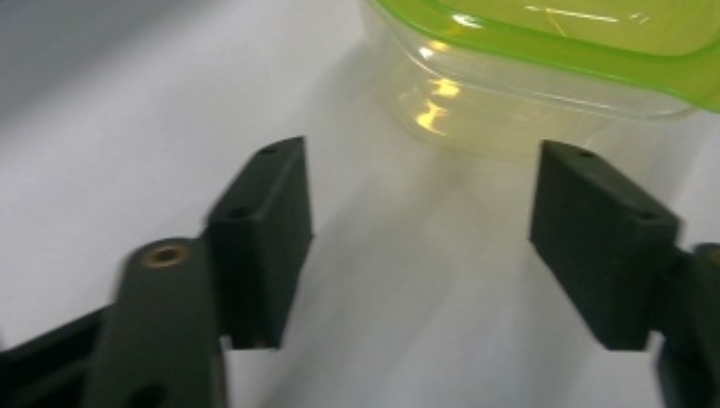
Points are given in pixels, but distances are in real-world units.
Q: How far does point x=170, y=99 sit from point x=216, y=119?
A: Roughly 15 mm in a straight line.
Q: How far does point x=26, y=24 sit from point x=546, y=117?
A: Roughly 167 mm in a straight line.
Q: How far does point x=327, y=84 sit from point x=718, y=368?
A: Roughly 122 mm in a straight line.
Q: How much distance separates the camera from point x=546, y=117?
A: Depth: 146 mm.
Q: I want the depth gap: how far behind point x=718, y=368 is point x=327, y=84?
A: That's about 95 mm.
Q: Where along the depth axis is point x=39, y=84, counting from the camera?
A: About 143 mm from the camera.
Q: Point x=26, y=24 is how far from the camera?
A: Close to 151 mm.
